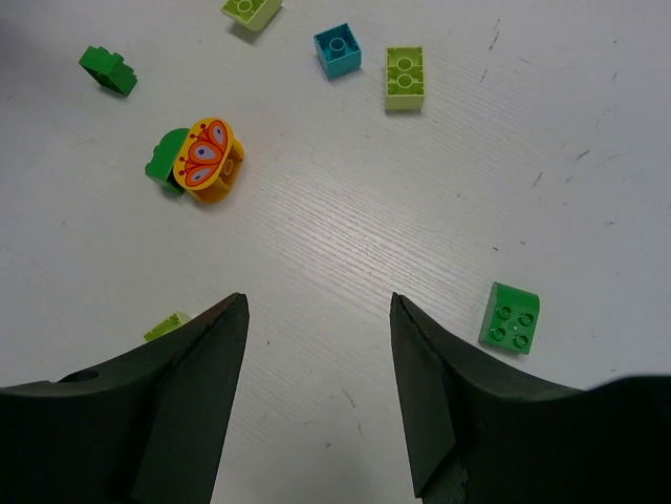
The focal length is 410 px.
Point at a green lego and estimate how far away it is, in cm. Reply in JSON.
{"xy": [514, 309], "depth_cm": 29.4}
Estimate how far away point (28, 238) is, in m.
0.35
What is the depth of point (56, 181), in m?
0.36
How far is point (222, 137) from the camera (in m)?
0.33
